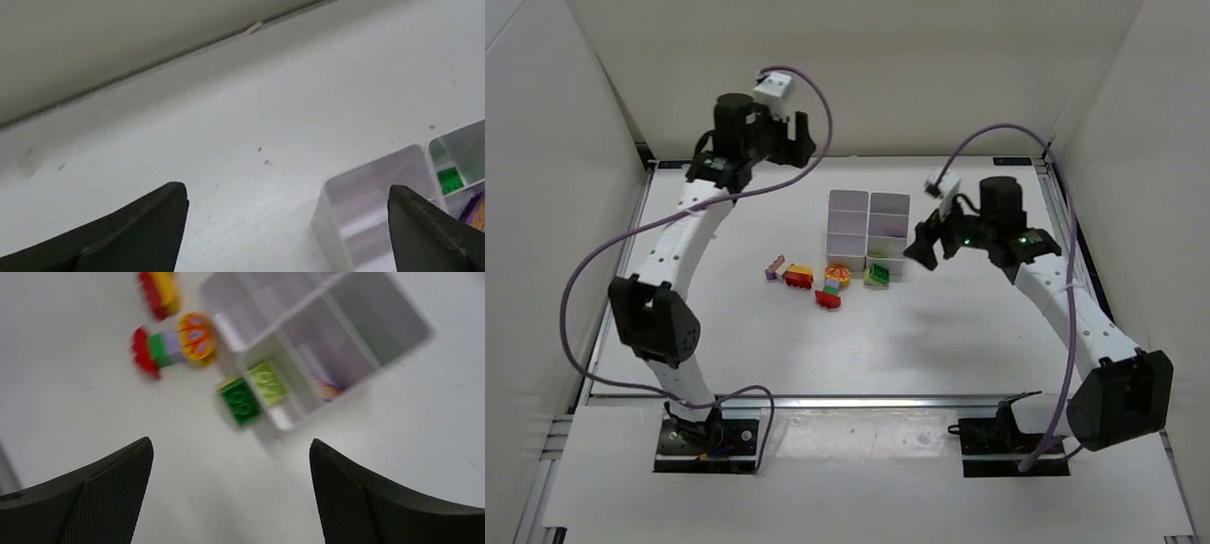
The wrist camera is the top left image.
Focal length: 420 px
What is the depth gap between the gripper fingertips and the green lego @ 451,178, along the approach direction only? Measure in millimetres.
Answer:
197 millimetres.
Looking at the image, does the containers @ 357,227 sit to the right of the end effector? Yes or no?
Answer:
Yes.
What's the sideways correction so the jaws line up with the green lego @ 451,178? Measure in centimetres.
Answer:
17.9 centimetres to the right.
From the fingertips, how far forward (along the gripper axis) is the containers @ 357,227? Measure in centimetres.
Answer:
14.2 centimetres.
